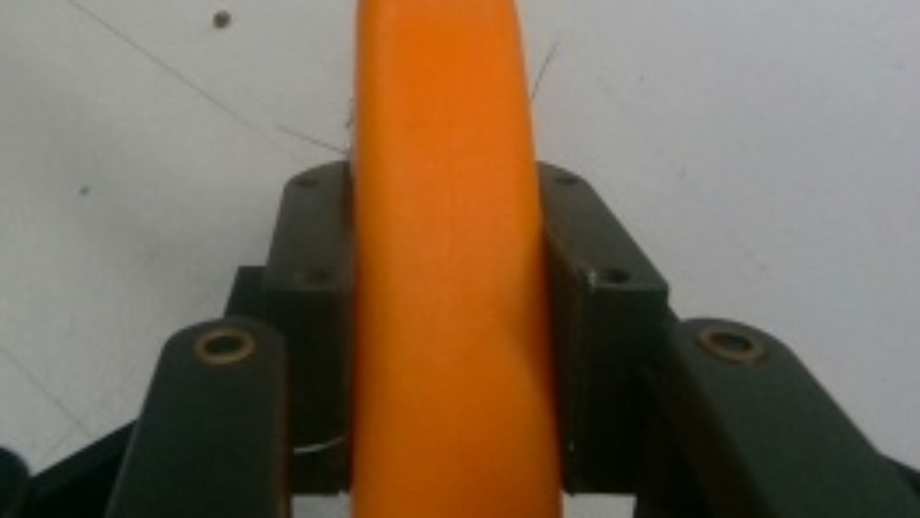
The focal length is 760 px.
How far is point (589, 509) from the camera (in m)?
0.179
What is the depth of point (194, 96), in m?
0.238
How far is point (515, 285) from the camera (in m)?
0.085
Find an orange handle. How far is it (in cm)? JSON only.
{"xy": [453, 379], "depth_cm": 8.0}
